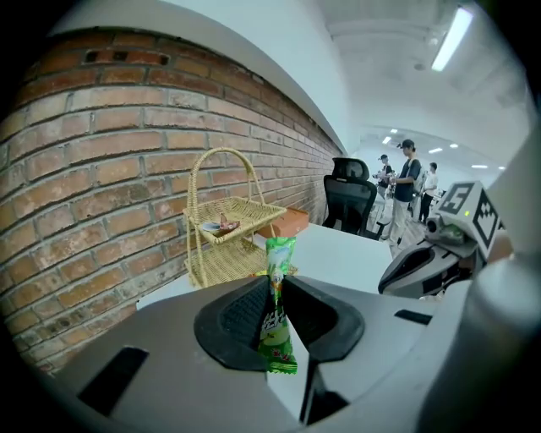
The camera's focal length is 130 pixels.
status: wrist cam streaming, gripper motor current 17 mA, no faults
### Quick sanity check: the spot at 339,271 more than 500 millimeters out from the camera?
no

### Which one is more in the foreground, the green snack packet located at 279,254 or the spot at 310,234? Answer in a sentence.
Of the green snack packet located at 279,254 and the spot at 310,234, the one in front from the camera's view is the green snack packet located at 279,254.

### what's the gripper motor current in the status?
The gripper motor current is 17 mA.

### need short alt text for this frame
A gripper holds a small green packet near a two-tier wicker basket beside a brick wall.

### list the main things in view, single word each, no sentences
Packet, basket, table, chair, wall, people, gripper

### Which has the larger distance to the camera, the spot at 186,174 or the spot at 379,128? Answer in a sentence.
Comparing how far the spot at 186,174 and the spot at 379,128 are from the camera, the farther is the spot at 379,128.

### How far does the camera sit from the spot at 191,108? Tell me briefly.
The spot at 191,108 sits 254 millimeters from the camera.

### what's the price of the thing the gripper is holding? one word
Unknown

